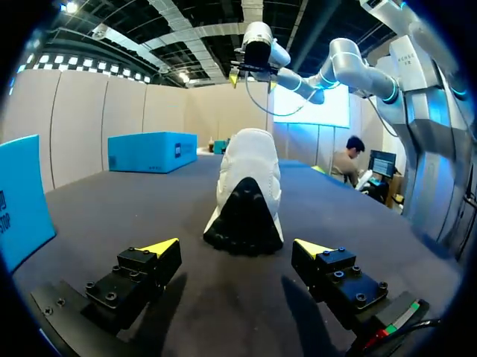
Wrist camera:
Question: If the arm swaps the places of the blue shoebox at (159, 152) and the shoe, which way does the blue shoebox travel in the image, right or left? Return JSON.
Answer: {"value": "right"}

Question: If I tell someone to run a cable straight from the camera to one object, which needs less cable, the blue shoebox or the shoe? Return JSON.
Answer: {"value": "the shoe"}

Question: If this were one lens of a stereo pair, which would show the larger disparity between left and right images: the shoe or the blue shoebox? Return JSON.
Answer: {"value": "the shoe"}

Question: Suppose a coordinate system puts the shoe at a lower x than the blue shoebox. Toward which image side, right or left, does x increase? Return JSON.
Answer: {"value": "left"}

